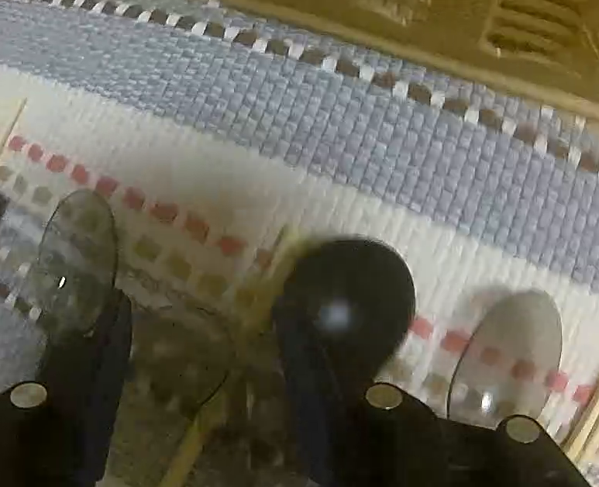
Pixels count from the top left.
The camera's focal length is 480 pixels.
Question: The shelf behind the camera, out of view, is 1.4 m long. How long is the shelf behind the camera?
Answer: The shelf is 1.4 m long.

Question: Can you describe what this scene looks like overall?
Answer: A woven, striped textile fills much of the view, with black parts and rounded shapes in front of it. One rounded shape is shiny and black, while others are see-through. A golden-brown object with a raised pattern runs along the top.

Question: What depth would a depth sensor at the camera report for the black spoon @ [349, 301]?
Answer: It's about 137 mm away.

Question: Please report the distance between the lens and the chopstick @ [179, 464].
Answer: It's 148 mm away.

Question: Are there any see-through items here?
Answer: Yes, some of the rounded shapes are see-through.

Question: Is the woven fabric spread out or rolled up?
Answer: Spread out flat

